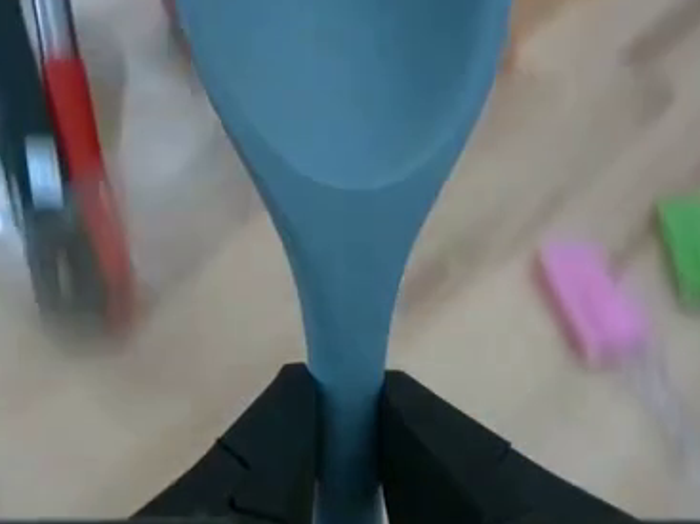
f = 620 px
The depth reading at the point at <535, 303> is 29.6 cm.
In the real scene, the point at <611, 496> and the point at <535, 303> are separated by 8.8 cm, point to point.
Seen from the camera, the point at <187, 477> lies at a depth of 6.5 cm.
